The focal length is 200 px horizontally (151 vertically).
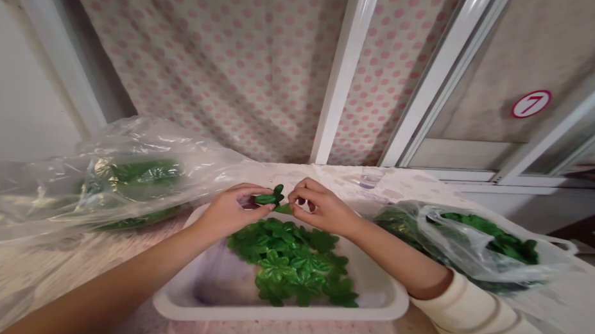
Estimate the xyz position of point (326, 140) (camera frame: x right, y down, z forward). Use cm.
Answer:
(9.4, -12.3, 73.5)

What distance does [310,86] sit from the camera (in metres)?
0.717

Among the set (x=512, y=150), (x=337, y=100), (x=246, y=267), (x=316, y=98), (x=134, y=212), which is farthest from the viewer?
(x=512, y=150)

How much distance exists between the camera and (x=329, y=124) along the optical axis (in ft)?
2.300

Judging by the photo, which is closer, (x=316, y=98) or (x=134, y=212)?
(x=134, y=212)

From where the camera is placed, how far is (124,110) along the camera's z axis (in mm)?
781

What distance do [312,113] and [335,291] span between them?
70.4 cm

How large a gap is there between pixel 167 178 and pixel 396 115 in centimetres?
83.3

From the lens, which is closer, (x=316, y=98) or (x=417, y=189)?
(x=417, y=189)

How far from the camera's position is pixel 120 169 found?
26.6cm

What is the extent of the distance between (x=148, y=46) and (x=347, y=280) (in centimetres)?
91.7

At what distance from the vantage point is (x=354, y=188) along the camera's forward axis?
0.613m

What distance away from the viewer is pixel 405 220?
13.74 inches

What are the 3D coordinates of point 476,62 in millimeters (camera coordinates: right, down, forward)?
(548, -428, 734)

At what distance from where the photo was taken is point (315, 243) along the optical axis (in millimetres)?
345

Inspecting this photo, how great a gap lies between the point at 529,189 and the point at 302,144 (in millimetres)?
1113

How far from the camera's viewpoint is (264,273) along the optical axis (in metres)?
0.277

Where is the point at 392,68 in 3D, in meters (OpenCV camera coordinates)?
(0.295, -0.417, 0.720)

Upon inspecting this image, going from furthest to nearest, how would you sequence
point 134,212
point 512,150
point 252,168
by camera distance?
point 512,150 > point 252,168 > point 134,212

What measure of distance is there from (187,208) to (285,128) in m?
0.537

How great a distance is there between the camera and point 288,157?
91.7cm

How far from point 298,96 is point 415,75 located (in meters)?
0.391

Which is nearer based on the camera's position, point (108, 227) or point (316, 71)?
point (108, 227)
